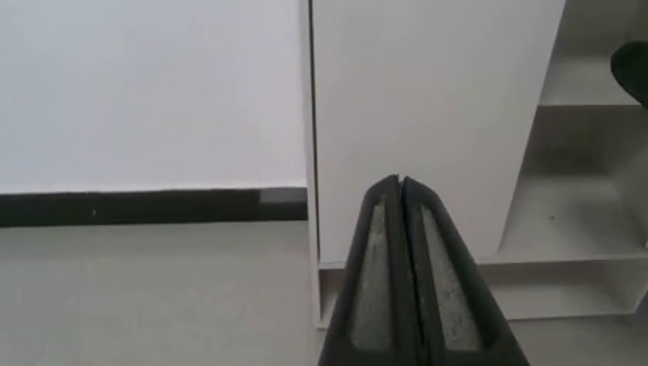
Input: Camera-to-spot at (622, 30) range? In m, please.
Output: 0.647
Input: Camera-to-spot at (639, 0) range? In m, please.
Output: 0.619
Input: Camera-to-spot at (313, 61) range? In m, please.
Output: 0.435
